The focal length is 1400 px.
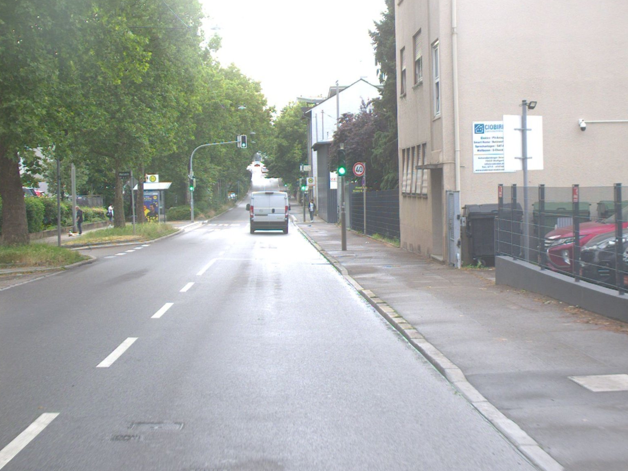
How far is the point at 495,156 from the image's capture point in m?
33.1

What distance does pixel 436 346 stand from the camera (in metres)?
15.2

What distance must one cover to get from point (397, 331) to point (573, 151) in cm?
1634

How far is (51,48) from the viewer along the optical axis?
35.0 metres

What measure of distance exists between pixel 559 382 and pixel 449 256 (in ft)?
76.1

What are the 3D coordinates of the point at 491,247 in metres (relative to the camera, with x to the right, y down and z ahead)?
(4.06, 0.27, 32.19)

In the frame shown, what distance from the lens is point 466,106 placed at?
108 feet

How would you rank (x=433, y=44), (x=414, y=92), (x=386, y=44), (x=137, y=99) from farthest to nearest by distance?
(x=137, y=99), (x=386, y=44), (x=414, y=92), (x=433, y=44)

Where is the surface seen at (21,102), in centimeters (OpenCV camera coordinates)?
(-699, -317, 3341)

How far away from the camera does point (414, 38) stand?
4300 centimetres

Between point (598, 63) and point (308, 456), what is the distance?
25598mm

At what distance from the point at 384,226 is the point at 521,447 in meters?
49.7

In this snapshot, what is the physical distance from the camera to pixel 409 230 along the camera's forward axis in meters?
47.1

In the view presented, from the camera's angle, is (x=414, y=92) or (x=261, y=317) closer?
(x=261, y=317)

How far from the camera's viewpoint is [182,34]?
6061 centimetres

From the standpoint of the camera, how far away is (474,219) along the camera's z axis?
31771mm

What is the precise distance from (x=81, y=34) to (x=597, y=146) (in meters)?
13.9

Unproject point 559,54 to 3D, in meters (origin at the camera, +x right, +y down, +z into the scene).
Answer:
(5.79, -4.22, 33.08)

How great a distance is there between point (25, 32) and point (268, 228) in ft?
138

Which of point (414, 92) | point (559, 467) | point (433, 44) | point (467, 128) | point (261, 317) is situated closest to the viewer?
point (559, 467)

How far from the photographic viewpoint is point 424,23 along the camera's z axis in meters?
39.9

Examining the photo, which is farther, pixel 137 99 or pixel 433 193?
pixel 137 99

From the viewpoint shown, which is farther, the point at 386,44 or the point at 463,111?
the point at 386,44
